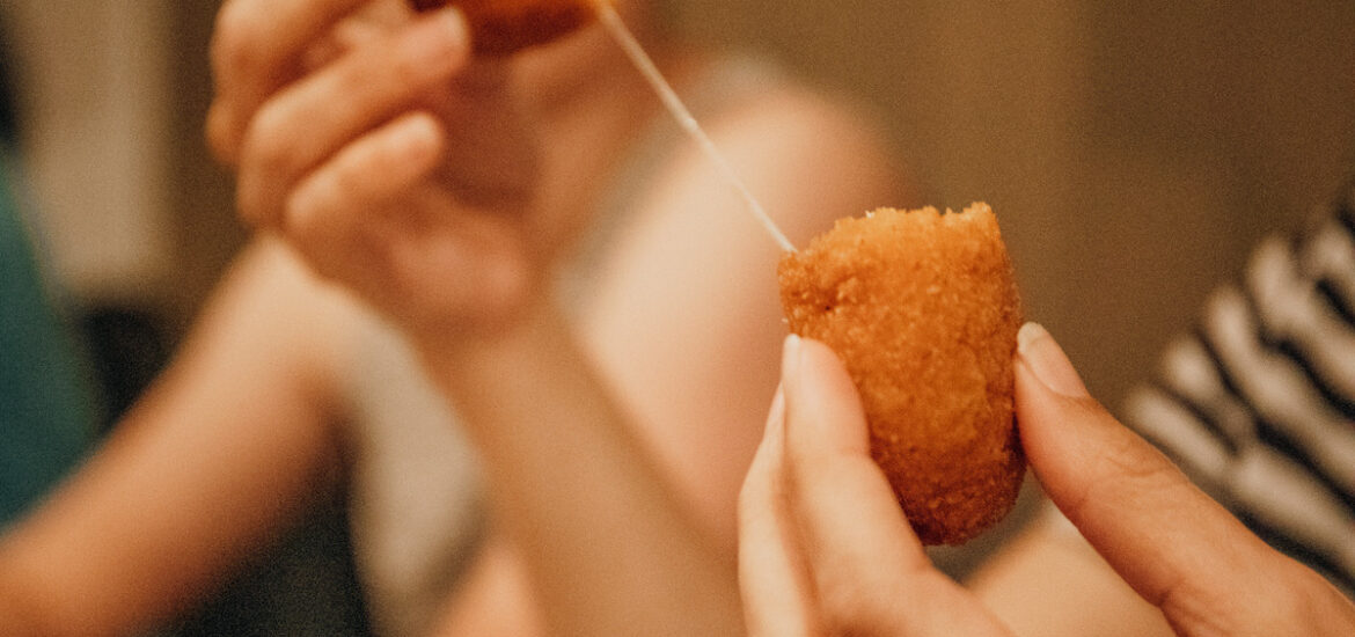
### Checking: how far is the fried croquette at pixel (922, 356) from my camera right now?
(1) 33cm
(2) 22cm
(3) 50cm
(4) 14cm
(4)

### Checking: how far is point (337, 127) from my camera right now?
(1) 20cm
(2) 36cm
(3) 11cm
(4) 6cm
(1)

### Checking: how far is point (987, 309) from my camera right now?
(1) 14cm
(2) 7cm
(3) 3cm
(4) 31cm
(1)

### Checking: how far is point (762, 493) from my camera right now?
(1) 17cm
(2) 8cm
(1)

### Checking: how far is point (1318, 498) from my camera right now?
(1) 20cm
(2) 12cm
(1)

### I'd like to know the distance between point (987, 309) and point (762, 493).
(1) 4cm
(2) 5cm
(2)

### Between the fried croquette at pixel (922, 356) and point (337, 127), what's the distance?
(1) 27cm
(2) 14cm
(3) 7cm
(2)

